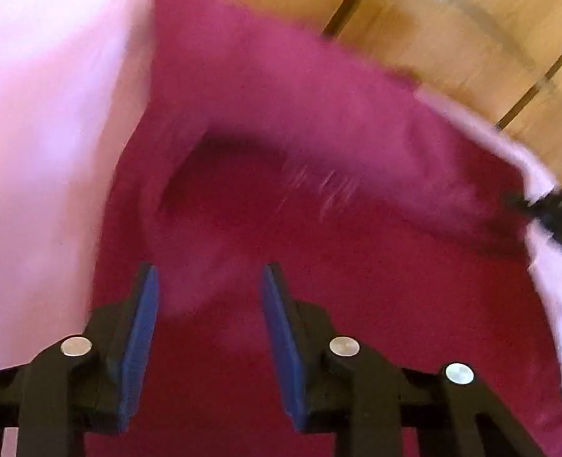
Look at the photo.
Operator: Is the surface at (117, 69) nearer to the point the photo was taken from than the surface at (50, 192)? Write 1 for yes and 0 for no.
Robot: 0
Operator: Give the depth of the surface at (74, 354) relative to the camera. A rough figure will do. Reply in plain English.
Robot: Along the camera's viewing axis, the surface at (74, 354) is 72mm out.
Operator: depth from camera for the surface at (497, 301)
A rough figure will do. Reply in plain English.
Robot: The camera's distance to the surface at (497, 301) comes out to 304mm.
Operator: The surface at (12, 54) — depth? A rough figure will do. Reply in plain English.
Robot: The estimated depth of the surface at (12, 54) from the camera is 188mm.
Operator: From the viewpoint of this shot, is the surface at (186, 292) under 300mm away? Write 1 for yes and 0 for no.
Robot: 1
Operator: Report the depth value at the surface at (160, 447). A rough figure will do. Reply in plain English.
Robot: The camera is separated from the surface at (160, 447) by 131mm.
